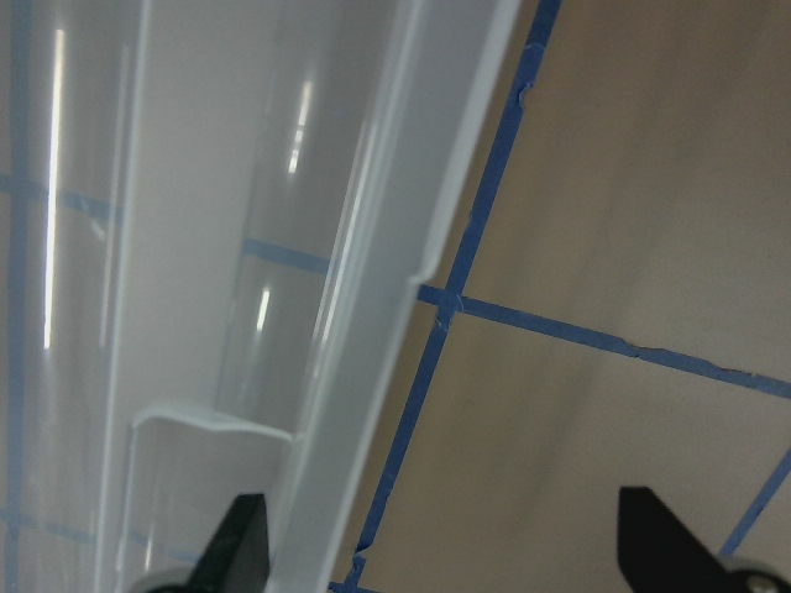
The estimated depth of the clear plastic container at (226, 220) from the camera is 309 millimeters.
